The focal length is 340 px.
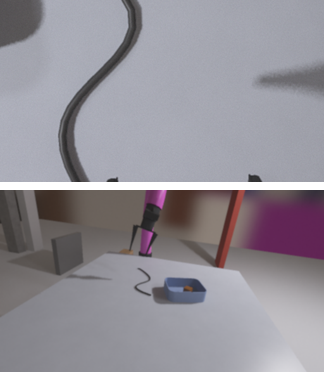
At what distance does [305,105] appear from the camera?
0.331 m

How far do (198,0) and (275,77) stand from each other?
0.344ft

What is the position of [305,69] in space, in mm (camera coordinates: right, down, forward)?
(141, -21, 325)

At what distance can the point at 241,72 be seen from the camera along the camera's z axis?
0.311 metres

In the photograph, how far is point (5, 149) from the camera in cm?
27.6

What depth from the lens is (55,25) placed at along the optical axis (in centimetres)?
27.2

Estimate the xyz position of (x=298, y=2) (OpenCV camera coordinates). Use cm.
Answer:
(13.0, -8.4, 31.4)

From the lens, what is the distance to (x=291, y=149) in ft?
1.093

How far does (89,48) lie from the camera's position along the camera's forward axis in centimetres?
27.9

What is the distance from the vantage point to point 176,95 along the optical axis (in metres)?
0.300

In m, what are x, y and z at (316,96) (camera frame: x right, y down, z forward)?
(0.154, 0.005, 0.332)

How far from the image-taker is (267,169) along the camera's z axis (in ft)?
1.083

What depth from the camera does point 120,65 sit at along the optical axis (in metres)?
0.286
